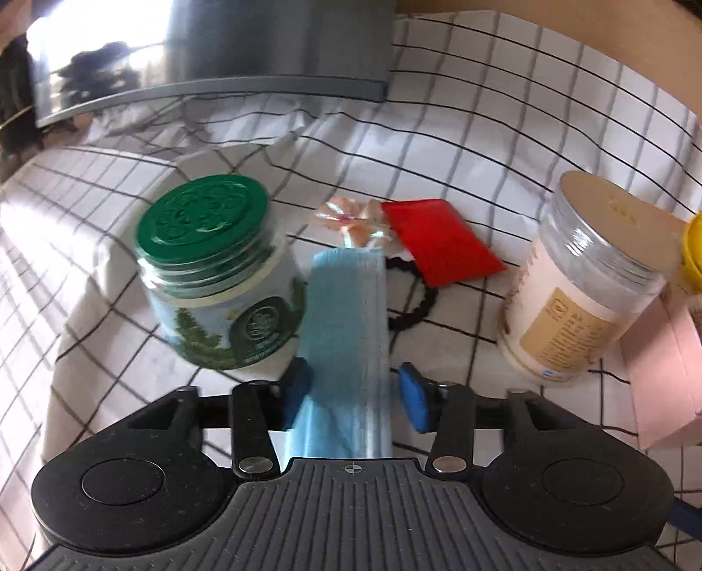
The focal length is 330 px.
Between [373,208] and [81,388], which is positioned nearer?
[81,388]

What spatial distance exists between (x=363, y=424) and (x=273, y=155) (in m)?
0.250

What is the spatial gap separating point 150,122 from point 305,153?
9.40 inches

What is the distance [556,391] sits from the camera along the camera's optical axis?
0.525 feet

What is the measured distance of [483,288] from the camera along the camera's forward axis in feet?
0.687

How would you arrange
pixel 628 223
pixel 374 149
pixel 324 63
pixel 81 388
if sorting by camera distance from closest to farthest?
pixel 628 223
pixel 81 388
pixel 324 63
pixel 374 149

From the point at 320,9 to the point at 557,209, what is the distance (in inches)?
8.53

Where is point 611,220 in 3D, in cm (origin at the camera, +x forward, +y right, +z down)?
(10.7, 10.9, -3.0)

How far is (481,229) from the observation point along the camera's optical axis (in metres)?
0.255

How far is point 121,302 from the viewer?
0.615 feet

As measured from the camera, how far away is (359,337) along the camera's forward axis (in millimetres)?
151

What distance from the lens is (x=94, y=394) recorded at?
0.144 metres

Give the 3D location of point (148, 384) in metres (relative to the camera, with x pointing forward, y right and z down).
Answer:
(0.156, -0.120, 0.054)

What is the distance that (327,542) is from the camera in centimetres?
4.1

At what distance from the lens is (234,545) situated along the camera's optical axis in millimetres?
38

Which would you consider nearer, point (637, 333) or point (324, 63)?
point (637, 333)

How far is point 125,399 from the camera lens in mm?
148

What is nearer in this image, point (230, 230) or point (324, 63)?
point (230, 230)

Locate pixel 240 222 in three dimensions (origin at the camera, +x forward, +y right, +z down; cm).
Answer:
(12.4, -4.6, -2.7)

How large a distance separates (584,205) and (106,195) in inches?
13.04

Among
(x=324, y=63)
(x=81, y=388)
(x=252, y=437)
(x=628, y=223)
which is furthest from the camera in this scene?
(x=324, y=63)

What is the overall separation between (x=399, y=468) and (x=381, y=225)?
0.639 ft

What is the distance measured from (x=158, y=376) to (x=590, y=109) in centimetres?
42.0
